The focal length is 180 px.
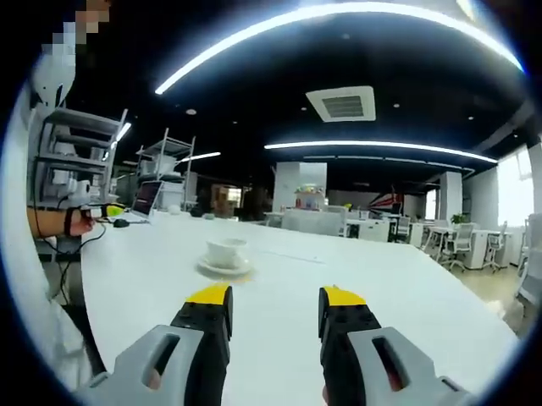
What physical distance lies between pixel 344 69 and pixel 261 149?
372.8 cm

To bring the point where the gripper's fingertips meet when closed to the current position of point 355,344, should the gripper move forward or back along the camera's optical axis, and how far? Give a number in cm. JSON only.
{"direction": "back", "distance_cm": 7.9}

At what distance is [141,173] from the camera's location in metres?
2.893

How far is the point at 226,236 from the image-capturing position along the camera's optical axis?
0.845 metres

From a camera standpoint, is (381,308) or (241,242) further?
(241,242)

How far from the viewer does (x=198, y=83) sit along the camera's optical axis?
2.179m

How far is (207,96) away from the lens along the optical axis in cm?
256.6

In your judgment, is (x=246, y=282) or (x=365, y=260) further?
(x=365, y=260)

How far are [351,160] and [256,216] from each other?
3539mm

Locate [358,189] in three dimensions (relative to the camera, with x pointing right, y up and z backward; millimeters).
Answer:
(2622, 481, -5149)

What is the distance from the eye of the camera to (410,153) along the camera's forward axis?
12.019 feet

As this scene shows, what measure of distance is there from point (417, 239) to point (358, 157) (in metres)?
3.118

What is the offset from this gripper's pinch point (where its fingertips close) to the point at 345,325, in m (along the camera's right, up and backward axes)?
(0.021, 0.000, 0.064)

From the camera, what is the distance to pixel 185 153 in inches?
127.03

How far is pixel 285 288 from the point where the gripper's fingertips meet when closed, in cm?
25.8

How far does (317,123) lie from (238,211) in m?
3.579

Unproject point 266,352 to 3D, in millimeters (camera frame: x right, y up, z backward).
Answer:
(-10, -177, -160)

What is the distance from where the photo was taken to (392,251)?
2.335 ft

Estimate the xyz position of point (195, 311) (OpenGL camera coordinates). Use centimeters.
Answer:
(-4.0, -5.4, -7.2)

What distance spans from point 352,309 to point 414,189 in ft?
20.736

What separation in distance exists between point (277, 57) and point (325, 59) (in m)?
0.605

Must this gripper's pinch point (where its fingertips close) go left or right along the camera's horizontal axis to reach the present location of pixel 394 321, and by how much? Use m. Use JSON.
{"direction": "right", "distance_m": 0.189}

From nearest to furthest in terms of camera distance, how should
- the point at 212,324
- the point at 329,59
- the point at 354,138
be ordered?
1. the point at 212,324
2. the point at 329,59
3. the point at 354,138

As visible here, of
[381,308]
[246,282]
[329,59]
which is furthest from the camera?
[329,59]

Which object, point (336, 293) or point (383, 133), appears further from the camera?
point (383, 133)

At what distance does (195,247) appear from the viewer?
1.888 ft

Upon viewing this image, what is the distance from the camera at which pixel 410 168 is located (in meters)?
4.434
